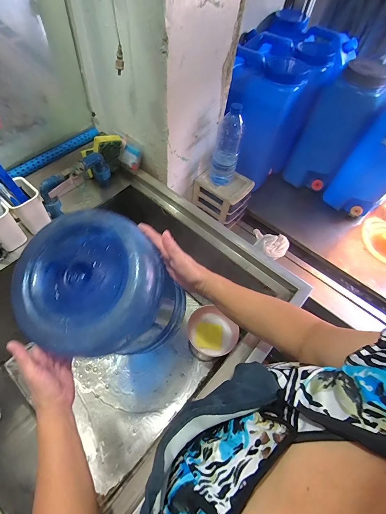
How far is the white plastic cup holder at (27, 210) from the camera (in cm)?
62.6
